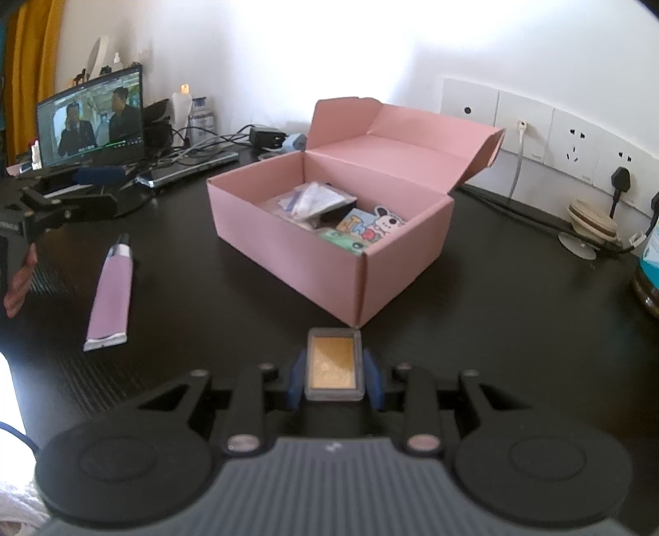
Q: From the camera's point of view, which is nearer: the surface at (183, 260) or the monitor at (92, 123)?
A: surface at (183, 260)
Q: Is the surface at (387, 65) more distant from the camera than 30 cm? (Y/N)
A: Y.
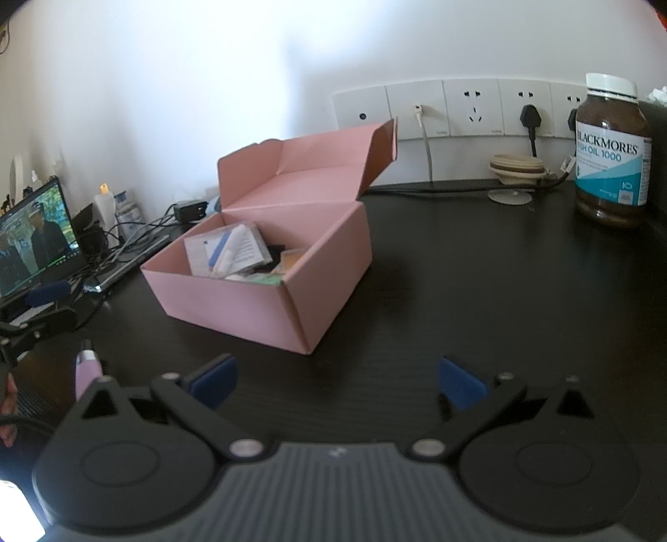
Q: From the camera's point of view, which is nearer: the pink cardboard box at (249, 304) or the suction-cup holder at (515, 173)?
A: pink cardboard box
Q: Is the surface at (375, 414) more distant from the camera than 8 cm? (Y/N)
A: Y.
